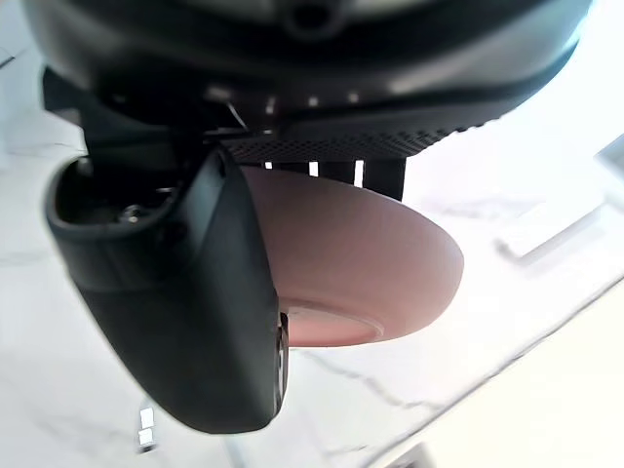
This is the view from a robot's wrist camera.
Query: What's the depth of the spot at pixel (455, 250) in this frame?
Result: 101 mm.
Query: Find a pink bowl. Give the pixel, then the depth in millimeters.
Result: (361, 264), 82 mm
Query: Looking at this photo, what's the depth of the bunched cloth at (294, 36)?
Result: I'd need a view that shows the bunched cloth, and this one doesn't.
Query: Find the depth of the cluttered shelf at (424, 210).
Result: I don't see the cluttered shelf anywhere in the frame.
